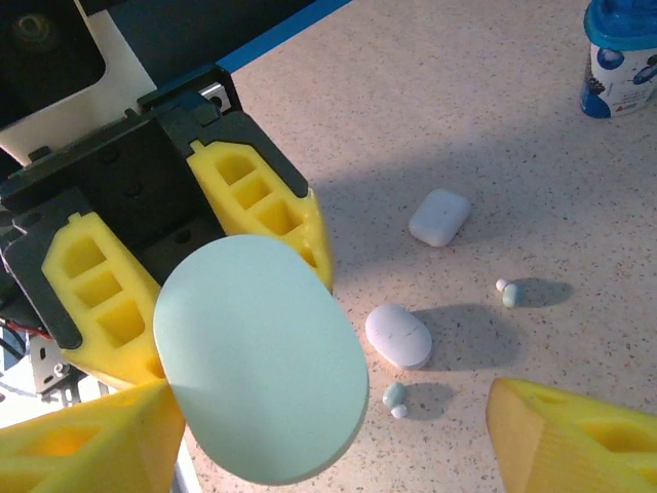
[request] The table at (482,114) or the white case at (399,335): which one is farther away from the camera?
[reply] the table
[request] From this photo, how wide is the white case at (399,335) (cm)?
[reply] 4.1 cm
